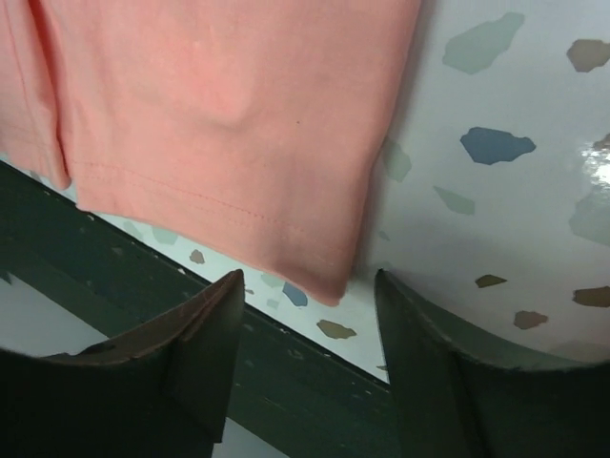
Of point (x=420, y=94) and point (x=250, y=394), the one sitting further away is point (x=250, y=394).
The camera is separated from point (x=320, y=233) by 0.145 m.
From the lens, point (x=343, y=191) is about 0.132 m away.
Looking at point (x=516, y=82) and point (x=377, y=243), what sits nearer the lens is point (x=516, y=82).
The distance from the camera to point (x=253, y=118) comes out to 0.135 m.
Point (x=253, y=118) lies at a distance from point (x=420, y=94) of about 0.058 m.
